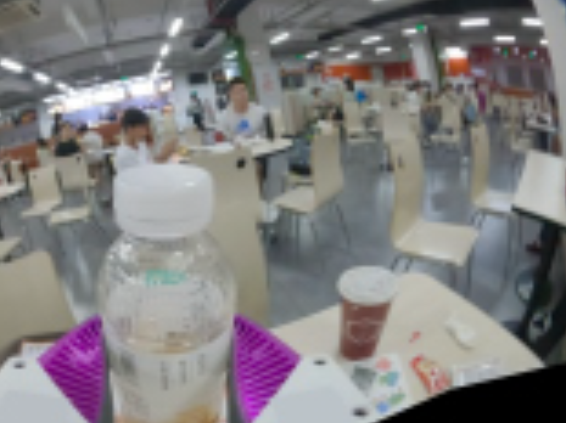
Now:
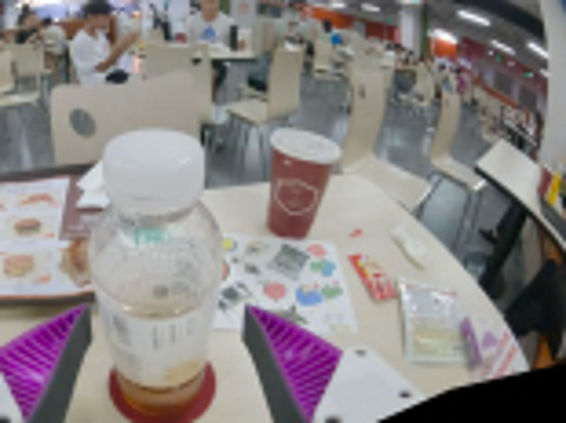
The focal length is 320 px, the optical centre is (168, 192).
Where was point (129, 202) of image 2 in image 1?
moved
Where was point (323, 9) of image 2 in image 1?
[340, 64]
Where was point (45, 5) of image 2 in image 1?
[77, 110]
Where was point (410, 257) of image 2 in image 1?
[460, 343]
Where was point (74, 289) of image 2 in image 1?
out of view
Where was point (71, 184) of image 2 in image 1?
hidden
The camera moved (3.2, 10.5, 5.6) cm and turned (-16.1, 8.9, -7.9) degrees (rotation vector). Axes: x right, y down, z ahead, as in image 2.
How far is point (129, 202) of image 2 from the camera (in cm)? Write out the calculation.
In image 1: it moved, so can't triangulate
Depth: about 11.6 cm
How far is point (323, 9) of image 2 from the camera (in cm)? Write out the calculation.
In image 1: (340, 64)
Lens distortion: too large to triangulate
Depth: about 641.2 cm
